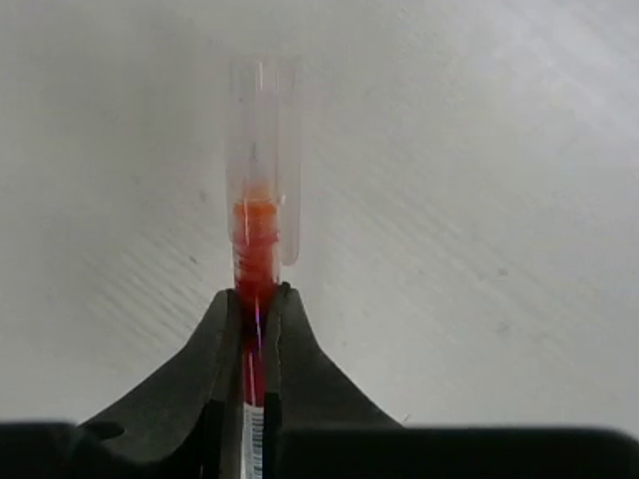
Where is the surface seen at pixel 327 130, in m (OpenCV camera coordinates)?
(0.002, -0.032, 0.193)

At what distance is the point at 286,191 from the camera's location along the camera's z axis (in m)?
0.198

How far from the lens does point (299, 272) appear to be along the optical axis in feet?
0.679

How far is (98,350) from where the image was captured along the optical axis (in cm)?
21.8

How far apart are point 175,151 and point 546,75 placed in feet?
0.360

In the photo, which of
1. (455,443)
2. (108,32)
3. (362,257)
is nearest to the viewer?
(455,443)

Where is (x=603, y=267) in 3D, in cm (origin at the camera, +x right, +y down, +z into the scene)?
(8.6, 0.9, 20.5)

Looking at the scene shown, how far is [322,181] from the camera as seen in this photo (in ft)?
0.648

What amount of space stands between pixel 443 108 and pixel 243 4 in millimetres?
64

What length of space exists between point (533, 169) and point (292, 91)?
7.4 centimetres

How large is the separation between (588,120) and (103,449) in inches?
7.16

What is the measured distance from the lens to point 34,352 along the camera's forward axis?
0.219 m

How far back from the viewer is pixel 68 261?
8.18 inches

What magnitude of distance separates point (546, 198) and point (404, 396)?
0.259 feet

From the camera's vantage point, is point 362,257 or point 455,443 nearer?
point 455,443

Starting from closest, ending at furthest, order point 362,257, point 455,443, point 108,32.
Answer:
1. point 455,443
2. point 108,32
3. point 362,257

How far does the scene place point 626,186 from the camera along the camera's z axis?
19.6 cm

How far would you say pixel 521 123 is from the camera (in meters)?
0.191

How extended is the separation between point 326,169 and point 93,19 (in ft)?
0.264

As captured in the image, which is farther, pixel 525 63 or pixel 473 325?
pixel 473 325

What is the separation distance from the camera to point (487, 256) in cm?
20.4

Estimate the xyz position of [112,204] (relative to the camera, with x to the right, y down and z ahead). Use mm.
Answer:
(-65, -11, 201)

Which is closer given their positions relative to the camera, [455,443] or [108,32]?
[455,443]
